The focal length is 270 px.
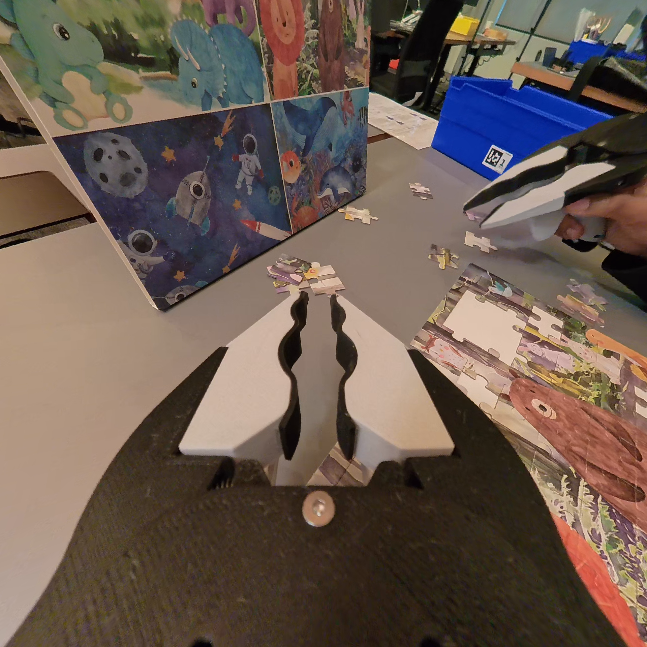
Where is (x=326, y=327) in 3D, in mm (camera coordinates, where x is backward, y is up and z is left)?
(-224, -3, -3)

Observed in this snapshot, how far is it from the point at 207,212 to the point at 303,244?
104 millimetres

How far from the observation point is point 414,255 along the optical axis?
30.5cm

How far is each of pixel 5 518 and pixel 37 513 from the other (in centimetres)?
1.2

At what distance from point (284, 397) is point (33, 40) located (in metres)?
0.187

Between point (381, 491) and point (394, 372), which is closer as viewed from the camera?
point (381, 491)

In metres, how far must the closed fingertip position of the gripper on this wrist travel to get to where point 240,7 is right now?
0.199

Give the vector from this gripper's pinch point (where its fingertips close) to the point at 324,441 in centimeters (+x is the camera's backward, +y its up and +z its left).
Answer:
(-1.6, -8.8, -0.1)

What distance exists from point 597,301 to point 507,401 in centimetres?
21.1

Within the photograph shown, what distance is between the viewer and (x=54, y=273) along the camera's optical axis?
213 millimetres

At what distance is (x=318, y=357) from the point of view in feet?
0.672

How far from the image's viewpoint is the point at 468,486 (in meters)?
0.057

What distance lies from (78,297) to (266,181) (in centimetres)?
17.3

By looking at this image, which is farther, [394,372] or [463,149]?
[463,149]

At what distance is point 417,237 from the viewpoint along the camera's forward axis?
0.329 m

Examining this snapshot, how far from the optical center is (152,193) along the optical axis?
17.2 cm

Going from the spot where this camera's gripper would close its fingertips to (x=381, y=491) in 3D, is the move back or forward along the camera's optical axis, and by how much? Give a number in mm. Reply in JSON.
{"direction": "back", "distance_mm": 100}

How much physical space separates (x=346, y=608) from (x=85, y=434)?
176 mm

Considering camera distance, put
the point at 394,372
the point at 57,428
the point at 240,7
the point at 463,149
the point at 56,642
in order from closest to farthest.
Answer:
the point at 56,642 → the point at 394,372 → the point at 57,428 → the point at 240,7 → the point at 463,149

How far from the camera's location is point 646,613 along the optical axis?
140mm

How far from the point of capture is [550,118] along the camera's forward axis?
0.377 metres

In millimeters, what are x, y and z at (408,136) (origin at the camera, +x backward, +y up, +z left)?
(-549, 378, -173)

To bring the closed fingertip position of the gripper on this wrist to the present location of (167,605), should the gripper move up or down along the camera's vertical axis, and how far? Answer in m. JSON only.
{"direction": "down", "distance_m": 0.055}

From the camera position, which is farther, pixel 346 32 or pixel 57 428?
pixel 346 32

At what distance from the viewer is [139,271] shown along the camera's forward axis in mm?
182

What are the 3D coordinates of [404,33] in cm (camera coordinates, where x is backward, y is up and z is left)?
(-197.6, 210.8, -59.2)

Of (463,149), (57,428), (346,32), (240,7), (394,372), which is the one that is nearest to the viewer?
(394,372)
